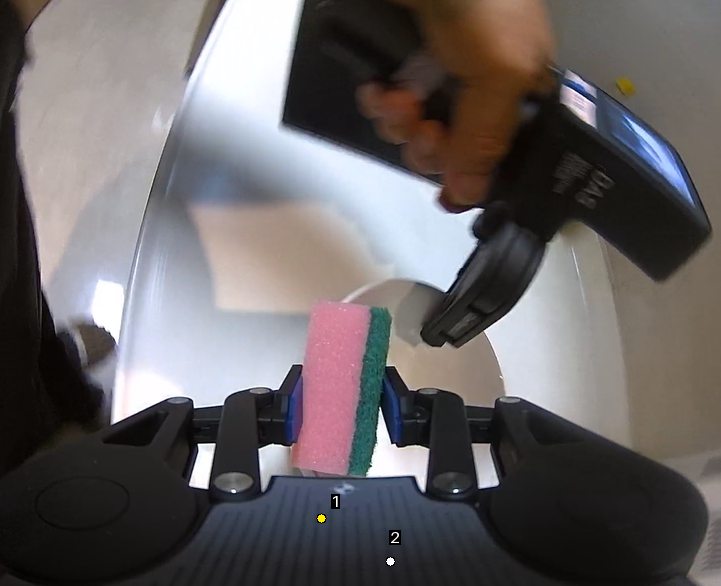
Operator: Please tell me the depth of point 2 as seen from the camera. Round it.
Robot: 4 centimetres
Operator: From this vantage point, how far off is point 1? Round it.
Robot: 5 centimetres
